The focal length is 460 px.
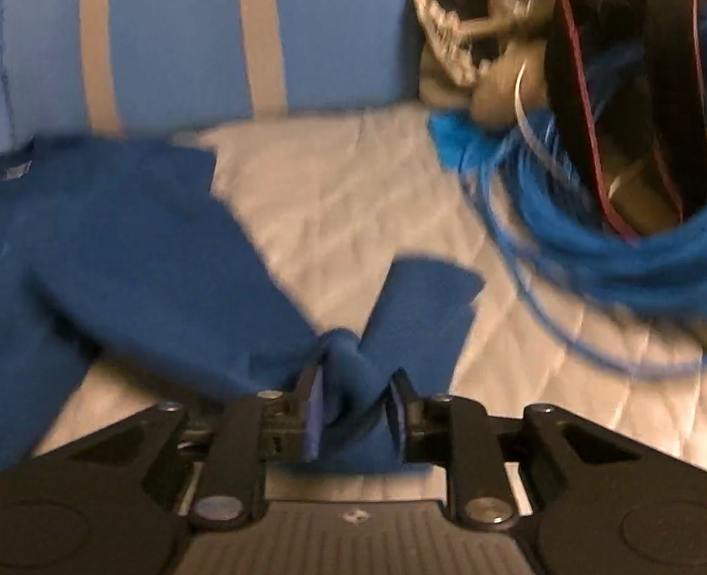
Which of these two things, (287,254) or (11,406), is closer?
(11,406)

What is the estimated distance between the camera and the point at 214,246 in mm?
312

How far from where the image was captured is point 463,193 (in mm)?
387

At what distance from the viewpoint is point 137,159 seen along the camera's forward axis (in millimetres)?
435

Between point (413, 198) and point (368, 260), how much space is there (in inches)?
3.62

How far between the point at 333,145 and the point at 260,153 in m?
0.078

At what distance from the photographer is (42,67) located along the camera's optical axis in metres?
0.459

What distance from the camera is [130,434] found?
2.97 inches

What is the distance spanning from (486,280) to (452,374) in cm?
8.9

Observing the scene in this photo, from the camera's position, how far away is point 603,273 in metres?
0.266

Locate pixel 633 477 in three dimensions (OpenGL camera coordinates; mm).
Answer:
(45, -31, -60)

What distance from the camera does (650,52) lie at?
0.901 feet

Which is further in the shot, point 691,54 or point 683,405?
point 691,54

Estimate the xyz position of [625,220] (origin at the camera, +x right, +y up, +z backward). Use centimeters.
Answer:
(21.6, 5.1, -31.8)

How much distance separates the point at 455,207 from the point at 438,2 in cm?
27.8

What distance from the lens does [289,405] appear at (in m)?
0.098

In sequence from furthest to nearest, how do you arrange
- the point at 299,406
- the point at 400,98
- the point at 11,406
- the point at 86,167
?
1. the point at 400,98
2. the point at 86,167
3. the point at 11,406
4. the point at 299,406

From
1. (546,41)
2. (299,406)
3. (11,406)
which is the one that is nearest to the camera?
(299,406)

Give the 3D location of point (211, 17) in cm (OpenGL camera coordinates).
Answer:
(-16.9, 31.8, -45.8)

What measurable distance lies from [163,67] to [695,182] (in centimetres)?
56.6

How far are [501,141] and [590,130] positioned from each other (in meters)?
0.130

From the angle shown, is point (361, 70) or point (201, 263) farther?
point (361, 70)

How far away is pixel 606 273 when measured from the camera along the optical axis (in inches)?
10.42
